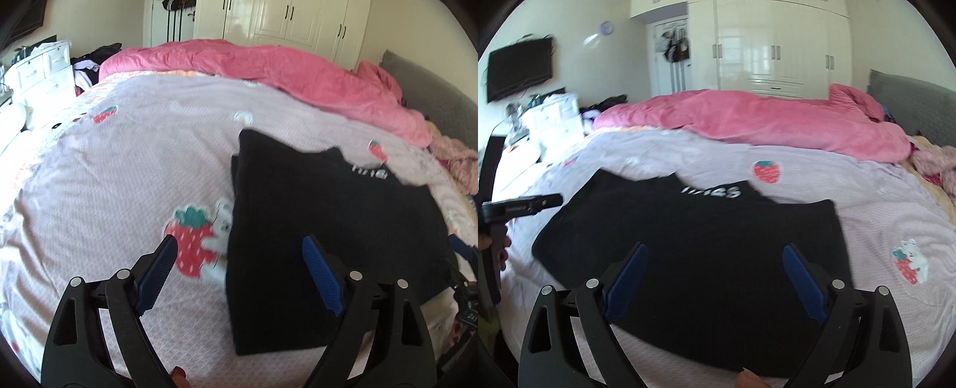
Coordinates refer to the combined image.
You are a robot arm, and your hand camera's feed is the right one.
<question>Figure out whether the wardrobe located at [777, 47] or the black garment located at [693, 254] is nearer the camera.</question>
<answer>black garment</answer>
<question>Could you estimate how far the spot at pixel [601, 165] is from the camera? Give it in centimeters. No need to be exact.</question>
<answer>41</answer>
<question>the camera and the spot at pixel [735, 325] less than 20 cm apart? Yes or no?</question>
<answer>yes</answer>
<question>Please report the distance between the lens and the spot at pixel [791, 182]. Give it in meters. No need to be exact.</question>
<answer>0.32</answer>
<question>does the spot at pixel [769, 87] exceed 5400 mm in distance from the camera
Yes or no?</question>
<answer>no</answer>
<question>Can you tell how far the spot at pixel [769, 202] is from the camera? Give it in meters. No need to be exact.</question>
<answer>0.27</answer>
